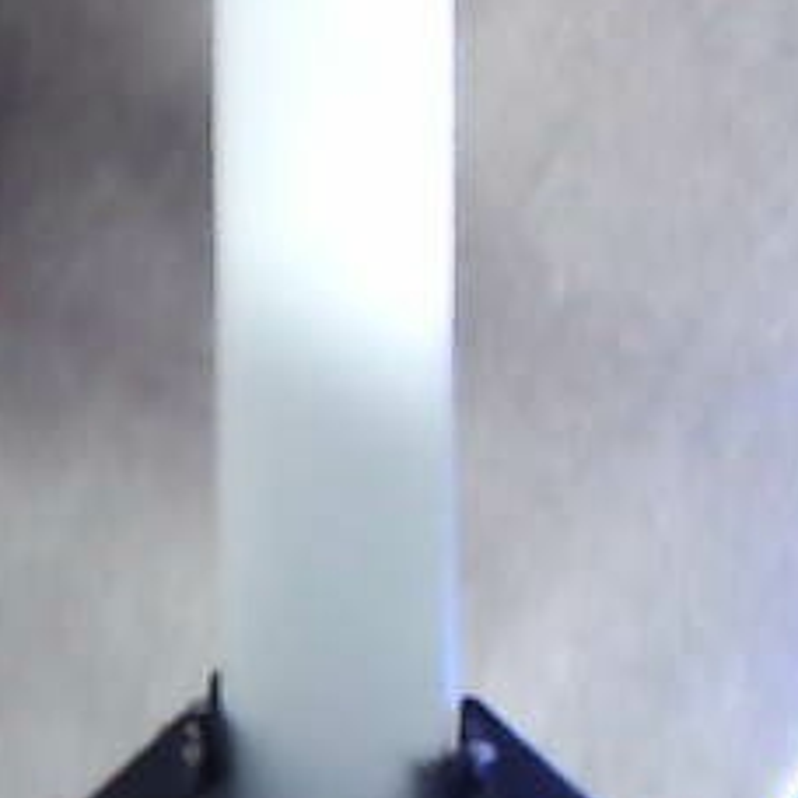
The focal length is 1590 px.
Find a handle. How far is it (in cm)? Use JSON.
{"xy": [337, 222], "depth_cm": 11.1}
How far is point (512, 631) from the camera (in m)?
0.246
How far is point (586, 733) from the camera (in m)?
0.246
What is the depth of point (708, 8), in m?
0.237
